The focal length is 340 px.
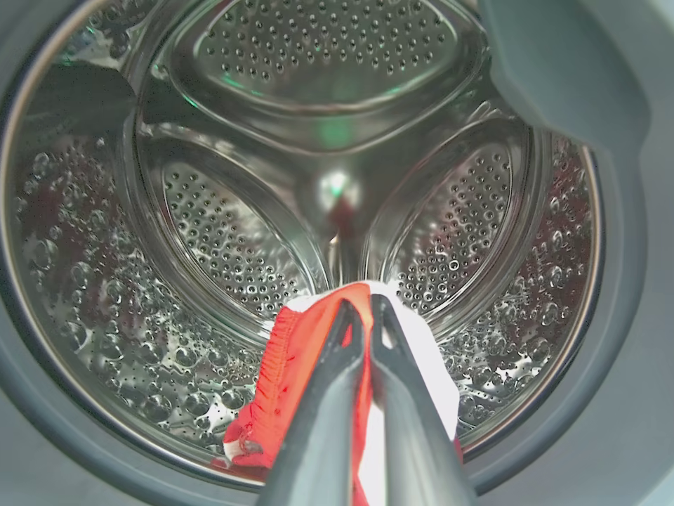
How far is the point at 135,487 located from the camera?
196 mm

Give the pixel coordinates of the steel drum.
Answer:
[316, 141]

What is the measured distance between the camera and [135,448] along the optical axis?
0.221 meters

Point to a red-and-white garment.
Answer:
[289,366]

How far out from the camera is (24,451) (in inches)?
6.94

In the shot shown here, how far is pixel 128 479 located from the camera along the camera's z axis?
200 mm

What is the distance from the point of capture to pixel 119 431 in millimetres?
226

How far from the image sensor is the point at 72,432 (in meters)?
0.206

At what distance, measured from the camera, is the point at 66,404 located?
0.712 feet

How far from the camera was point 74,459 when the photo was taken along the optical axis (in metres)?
0.194

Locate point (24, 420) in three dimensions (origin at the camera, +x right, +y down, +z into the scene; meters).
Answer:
(-0.167, 0.090, 0.188)

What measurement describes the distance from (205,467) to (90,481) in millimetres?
62

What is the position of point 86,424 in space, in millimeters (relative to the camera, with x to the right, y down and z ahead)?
(-154, 106, 217)
